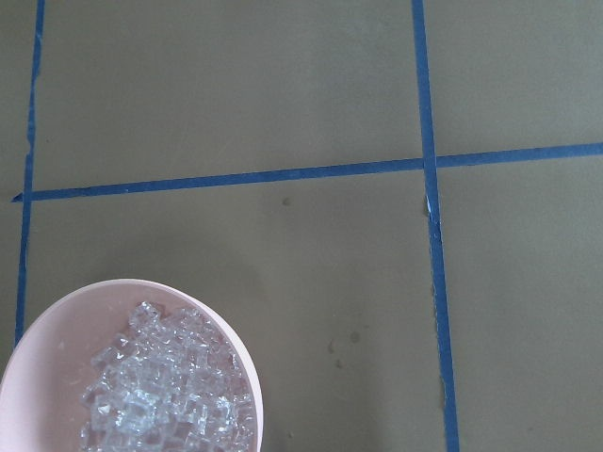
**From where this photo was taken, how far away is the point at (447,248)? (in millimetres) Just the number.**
373

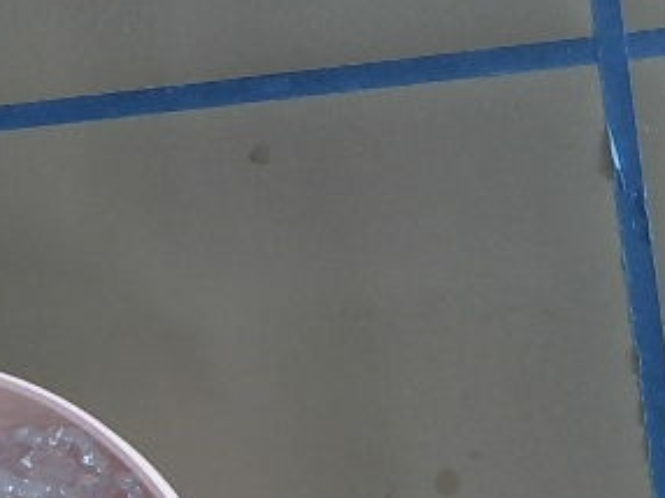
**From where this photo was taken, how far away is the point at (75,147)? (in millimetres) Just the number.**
406

